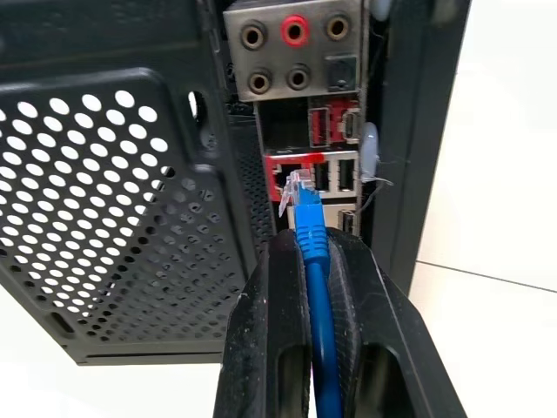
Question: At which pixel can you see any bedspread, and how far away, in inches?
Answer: I don't see any bedspread in this image.

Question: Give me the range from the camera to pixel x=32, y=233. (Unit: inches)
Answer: 5.2 inches.

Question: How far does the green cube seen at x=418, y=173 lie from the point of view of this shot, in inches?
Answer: I can't find the green cube in this picture.

